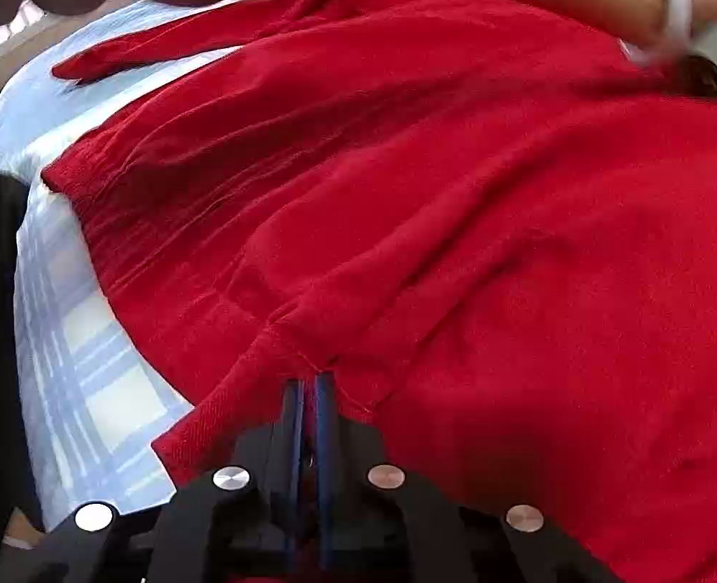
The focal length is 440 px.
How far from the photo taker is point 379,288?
0.158 metres

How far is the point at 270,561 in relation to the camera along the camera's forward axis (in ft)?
0.212

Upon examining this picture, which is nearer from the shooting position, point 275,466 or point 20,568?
point 20,568

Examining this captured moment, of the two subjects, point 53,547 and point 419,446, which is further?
point 419,446

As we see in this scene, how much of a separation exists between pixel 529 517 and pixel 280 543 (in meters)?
0.044

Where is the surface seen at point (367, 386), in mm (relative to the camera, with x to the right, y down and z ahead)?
(3, 31, 144)

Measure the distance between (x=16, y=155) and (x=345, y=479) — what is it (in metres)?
0.554

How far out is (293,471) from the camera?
0.082 meters

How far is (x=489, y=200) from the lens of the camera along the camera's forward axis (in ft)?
0.573

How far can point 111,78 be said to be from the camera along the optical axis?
1.551 feet

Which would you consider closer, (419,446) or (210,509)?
(210,509)

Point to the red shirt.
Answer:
[531,233]

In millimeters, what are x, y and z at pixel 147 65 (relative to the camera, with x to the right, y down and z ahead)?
(-258, -282, 459)

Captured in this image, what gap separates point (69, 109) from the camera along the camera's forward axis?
448 mm

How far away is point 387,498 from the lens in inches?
2.86

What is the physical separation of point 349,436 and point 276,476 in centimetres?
1.8

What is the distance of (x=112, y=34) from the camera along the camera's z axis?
0.684 m

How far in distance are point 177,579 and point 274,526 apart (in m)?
0.022
